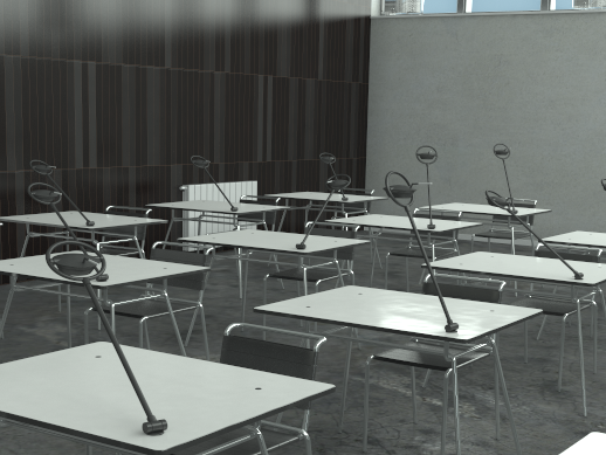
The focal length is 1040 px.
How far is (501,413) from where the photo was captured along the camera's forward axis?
4.85 meters

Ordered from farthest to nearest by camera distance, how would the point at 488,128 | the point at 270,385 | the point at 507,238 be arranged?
the point at 488,128 → the point at 507,238 → the point at 270,385

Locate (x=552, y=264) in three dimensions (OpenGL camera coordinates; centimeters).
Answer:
(128, -19, -524)

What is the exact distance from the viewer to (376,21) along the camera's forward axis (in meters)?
12.3

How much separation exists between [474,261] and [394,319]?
168 centimetres

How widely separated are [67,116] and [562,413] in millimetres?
5204

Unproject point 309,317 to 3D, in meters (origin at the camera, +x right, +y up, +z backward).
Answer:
(0.02, -0.33, -3.78)

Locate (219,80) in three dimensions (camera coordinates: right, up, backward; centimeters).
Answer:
(-80, 142, -1013)

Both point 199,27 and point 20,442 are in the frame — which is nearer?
point 20,442

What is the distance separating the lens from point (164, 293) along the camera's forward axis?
487cm

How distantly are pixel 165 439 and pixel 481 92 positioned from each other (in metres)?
9.70

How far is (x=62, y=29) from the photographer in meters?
8.51

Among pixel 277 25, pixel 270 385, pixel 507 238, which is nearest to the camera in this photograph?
pixel 270 385

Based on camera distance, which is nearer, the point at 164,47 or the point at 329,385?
the point at 329,385

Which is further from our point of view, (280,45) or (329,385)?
(280,45)

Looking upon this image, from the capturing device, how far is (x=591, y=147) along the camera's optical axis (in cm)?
1087

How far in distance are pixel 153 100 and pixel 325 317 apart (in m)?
5.99

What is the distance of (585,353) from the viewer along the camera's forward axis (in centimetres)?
612

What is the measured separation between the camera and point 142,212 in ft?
30.9

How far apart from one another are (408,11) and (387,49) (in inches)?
141

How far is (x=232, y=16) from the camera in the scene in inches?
402

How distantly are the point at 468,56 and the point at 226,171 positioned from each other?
10.6ft

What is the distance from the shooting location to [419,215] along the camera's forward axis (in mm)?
7766
